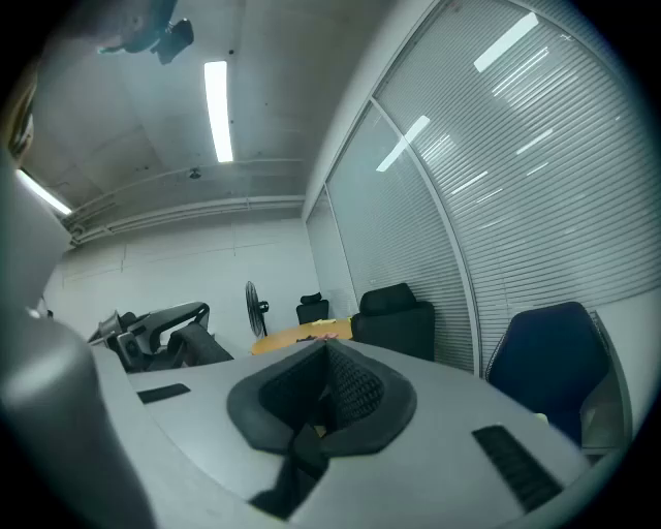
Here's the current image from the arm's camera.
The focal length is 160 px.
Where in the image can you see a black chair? (x=398, y=316)
